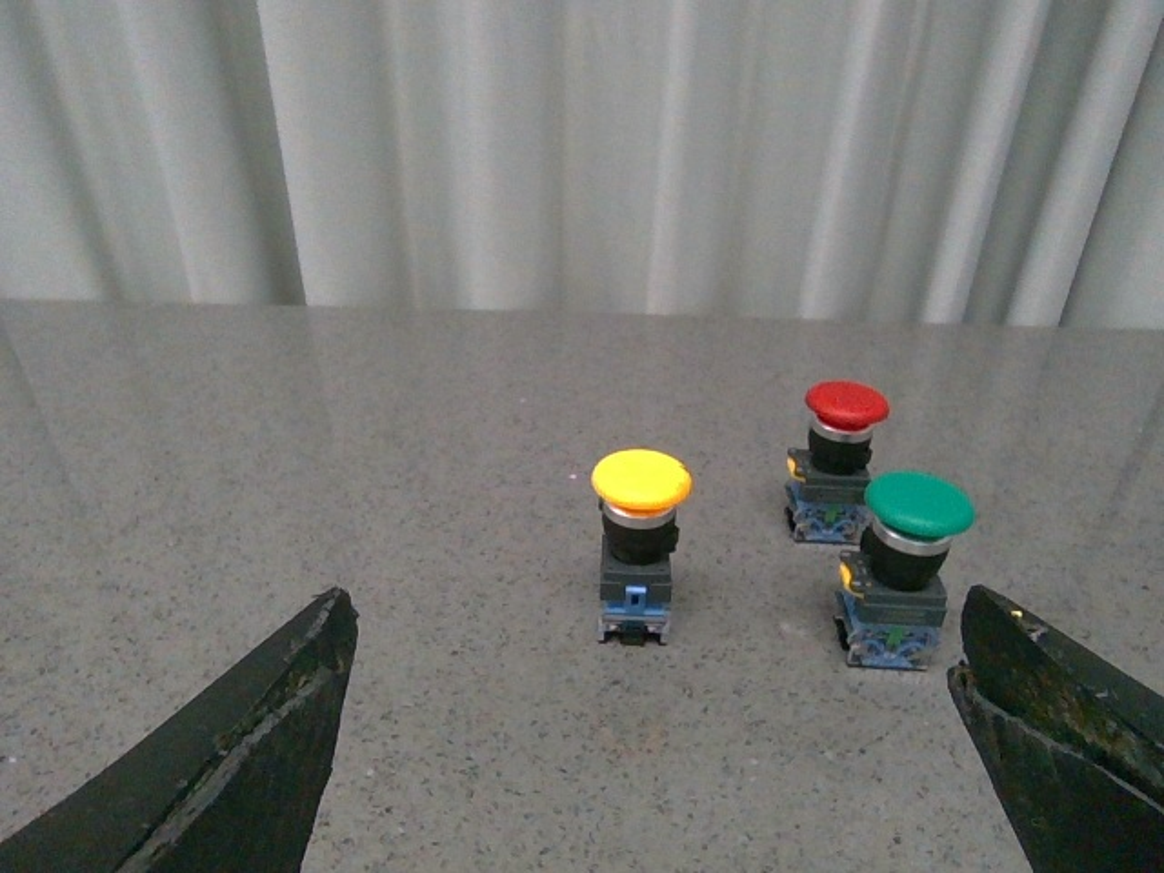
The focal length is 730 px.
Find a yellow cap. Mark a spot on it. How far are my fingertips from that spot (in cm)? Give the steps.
Where the fingertips would meet: pixel (645, 599), depth ≈ 10.2 cm
Yellow cap: pixel (637, 481), depth ≈ 28.1 cm
Forward = object depth - fingertip depth = 28.1 - 10.2 = 17.9 cm
Right of the fingertips ≈ 1.3 cm
Down from the fingertips ≈ -0.8 cm
Total distance = √(forward² + right² + down²) = √(17.9² + 1.3² + (-0.8)²) = 18.0 cm
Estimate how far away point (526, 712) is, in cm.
27.4
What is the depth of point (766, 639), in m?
0.311
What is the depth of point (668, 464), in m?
0.290
